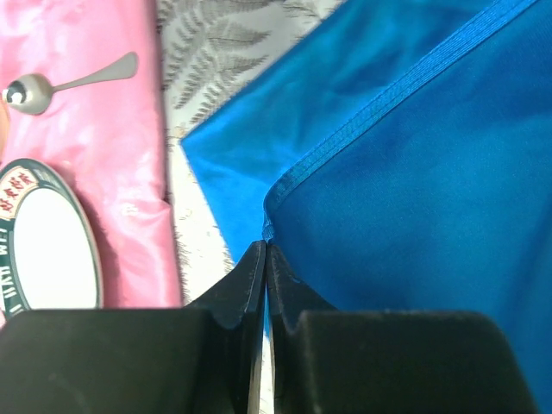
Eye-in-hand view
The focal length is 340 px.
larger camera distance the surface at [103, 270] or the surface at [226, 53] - the surface at [103, 270]
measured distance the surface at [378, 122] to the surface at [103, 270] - 23.8 cm
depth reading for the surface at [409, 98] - 15.0 cm
